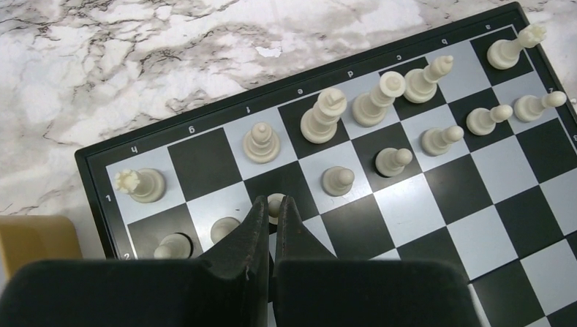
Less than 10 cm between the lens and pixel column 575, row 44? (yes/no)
no
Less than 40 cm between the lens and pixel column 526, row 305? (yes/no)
yes
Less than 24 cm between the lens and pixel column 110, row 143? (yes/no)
yes
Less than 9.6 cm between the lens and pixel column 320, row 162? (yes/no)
no
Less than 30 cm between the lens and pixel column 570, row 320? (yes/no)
yes
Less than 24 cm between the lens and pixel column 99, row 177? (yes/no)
yes
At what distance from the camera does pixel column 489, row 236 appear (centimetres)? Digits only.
17.4
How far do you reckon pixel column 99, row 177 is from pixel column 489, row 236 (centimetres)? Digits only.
21.4
